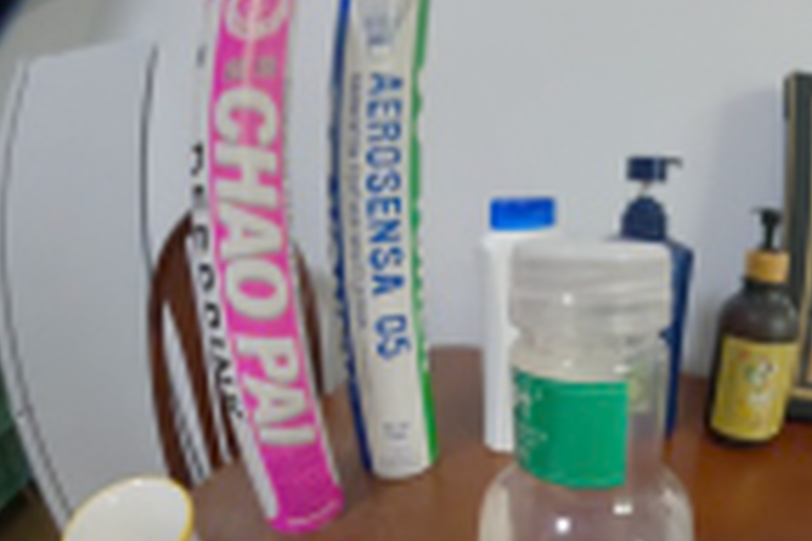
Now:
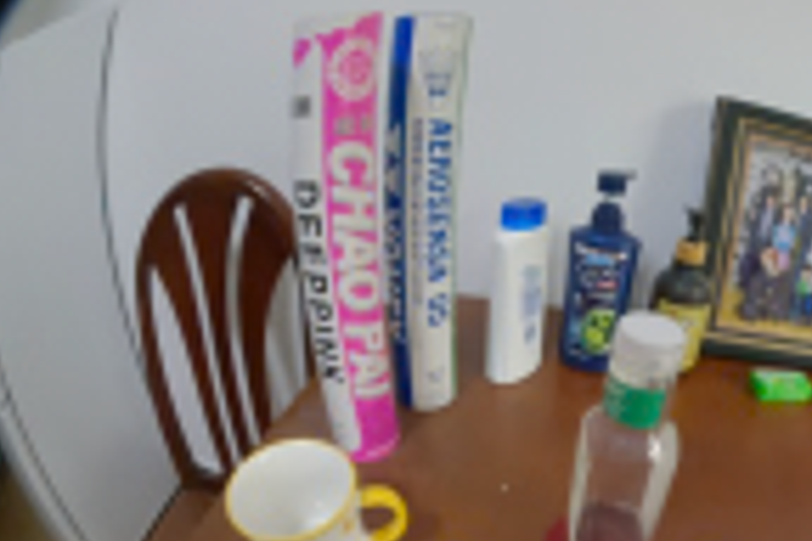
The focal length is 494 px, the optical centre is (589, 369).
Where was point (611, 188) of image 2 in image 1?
[647, 177]
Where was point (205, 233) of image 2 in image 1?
hidden
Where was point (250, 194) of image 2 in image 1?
hidden
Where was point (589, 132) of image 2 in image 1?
[631, 135]
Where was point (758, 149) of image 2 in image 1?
out of view
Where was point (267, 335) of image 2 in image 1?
hidden
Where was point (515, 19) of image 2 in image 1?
[535, 12]
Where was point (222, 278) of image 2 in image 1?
hidden
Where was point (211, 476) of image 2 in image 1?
hidden
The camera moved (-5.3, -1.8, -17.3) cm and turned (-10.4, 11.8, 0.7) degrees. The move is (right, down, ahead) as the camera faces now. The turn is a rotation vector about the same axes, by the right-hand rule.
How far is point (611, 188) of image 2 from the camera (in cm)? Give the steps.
Match in image 1: (647, 177)
Lens distortion: too large to triangulate
Depth ≈ 49.1 cm
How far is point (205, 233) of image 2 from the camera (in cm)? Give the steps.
Match in image 1: hidden, so can't triangulate
Depth ≈ 55.1 cm
